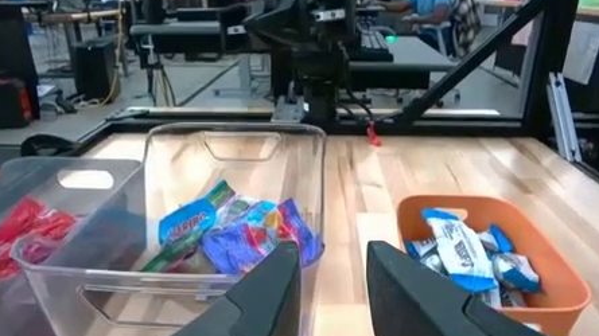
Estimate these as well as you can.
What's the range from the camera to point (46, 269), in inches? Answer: About 10.0 inches.
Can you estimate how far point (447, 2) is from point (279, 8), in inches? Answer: About 147.9 inches.
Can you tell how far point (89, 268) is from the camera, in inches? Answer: About 12.1 inches.
